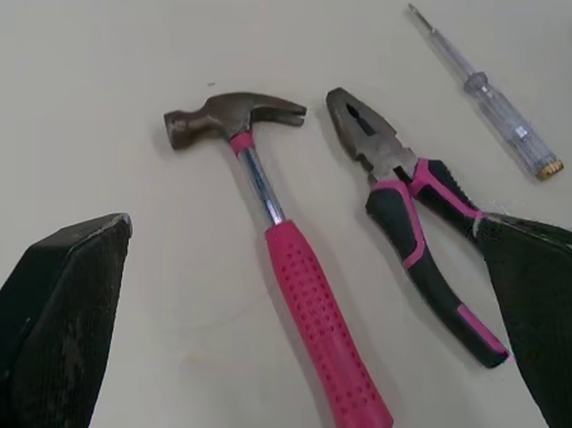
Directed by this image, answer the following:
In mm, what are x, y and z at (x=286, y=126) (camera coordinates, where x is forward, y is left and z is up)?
(276, 0, 48)

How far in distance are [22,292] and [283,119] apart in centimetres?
21.7

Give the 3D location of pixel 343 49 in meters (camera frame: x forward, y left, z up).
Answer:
(0.296, -0.034, 0.099)

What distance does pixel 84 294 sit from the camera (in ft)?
0.251

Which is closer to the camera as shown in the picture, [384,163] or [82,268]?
[82,268]

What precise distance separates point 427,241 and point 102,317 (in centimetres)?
20.5

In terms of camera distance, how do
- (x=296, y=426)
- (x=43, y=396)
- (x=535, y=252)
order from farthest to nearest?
(x=296, y=426), (x=535, y=252), (x=43, y=396)

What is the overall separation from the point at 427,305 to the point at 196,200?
0.411ft

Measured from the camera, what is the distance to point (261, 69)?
0.286 meters

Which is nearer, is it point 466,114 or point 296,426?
point 296,426

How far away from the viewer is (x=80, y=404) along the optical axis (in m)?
0.076

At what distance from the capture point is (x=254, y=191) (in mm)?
258

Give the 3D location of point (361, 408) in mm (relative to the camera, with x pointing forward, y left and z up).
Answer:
(223, -32, -83)

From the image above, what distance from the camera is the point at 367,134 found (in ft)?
0.873

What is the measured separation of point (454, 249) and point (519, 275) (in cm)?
17.6

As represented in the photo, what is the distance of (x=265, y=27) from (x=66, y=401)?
0.874 ft

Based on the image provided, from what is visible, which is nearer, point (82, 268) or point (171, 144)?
point (82, 268)

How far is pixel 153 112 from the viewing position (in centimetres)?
27.2

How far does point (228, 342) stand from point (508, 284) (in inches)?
6.50

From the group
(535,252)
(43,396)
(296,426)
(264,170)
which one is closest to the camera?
(43,396)

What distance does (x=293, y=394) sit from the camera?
0.234 metres

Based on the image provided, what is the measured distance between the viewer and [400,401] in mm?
237

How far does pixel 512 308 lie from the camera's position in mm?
94
